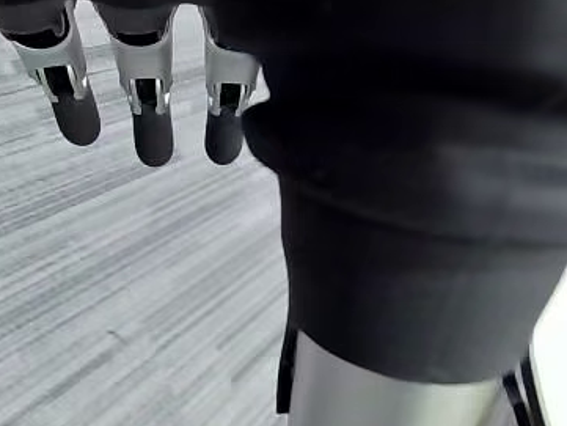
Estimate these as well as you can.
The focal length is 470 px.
Let me know the depth of the spot at x=501, y=370. (Unit: centimetres)
=> 6.1 cm
What depth would a depth sensor at the camera report for the spot at x=318, y=274 in centimetres?
=> 6.1 cm
What distance is there between the spot at x=318, y=274 and the spot at x=44, y=24 in centimetres?
=> 9.1 cm
Farther one, the spot at x=391, y=411 or the spot at x=44, y=24?
=> the spot at x=44, y=24
Distance between the spot at x=369, y=406 and the spot at x=556, y=58 please
(Unit: centimetres)
=> 4.6 cm
Taking the spot at x=556, y=58 as the closer one, how much farther is the spot at x=93, y=189 in centimetres?
=> 60.1 cm
